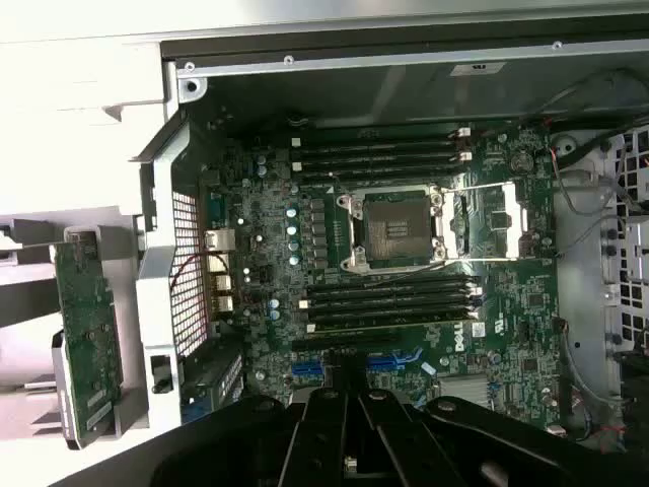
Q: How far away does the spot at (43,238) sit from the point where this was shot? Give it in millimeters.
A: 347 mm
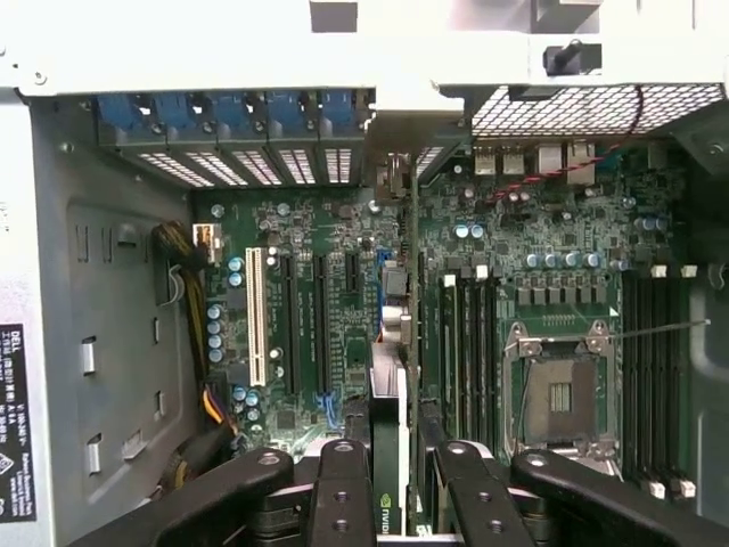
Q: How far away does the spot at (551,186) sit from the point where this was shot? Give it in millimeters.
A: 288 mm
